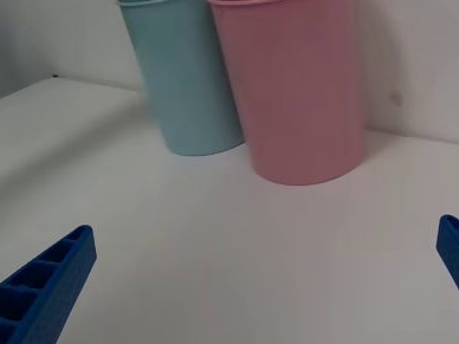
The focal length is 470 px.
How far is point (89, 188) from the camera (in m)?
0.620
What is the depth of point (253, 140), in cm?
54.6
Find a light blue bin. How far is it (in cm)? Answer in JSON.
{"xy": [174, 37], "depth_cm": 56.0}
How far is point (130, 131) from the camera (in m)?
0.768
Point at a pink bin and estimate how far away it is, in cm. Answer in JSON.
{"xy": [292, 60], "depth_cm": 46.4}
